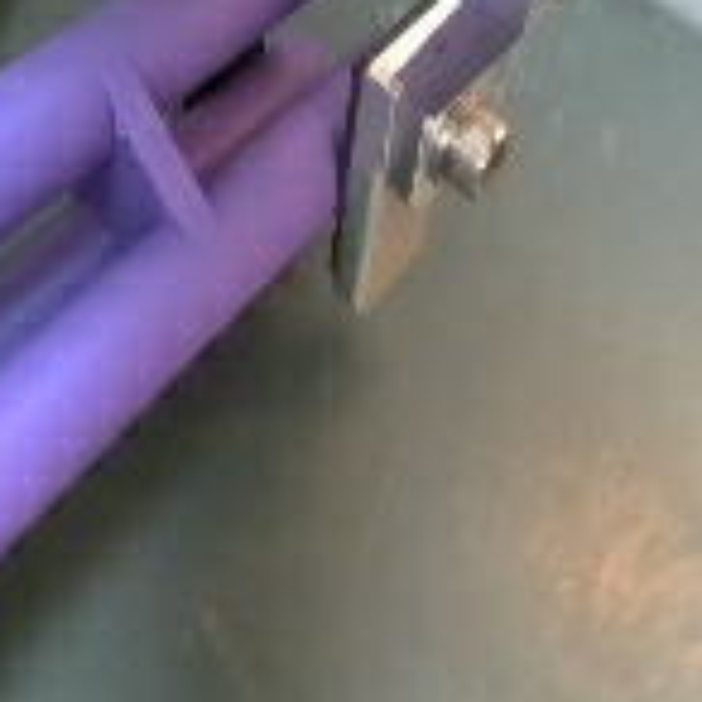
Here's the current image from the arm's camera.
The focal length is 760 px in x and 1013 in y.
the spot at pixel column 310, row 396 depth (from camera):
15.0 centimeters.
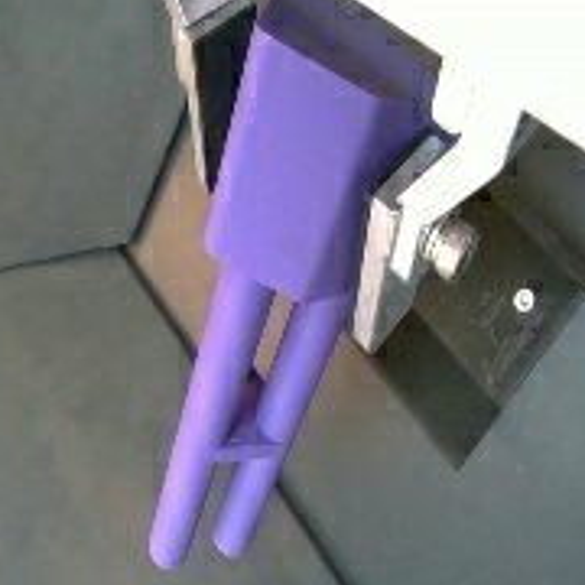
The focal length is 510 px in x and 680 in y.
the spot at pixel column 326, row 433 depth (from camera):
36.7 centimeters.
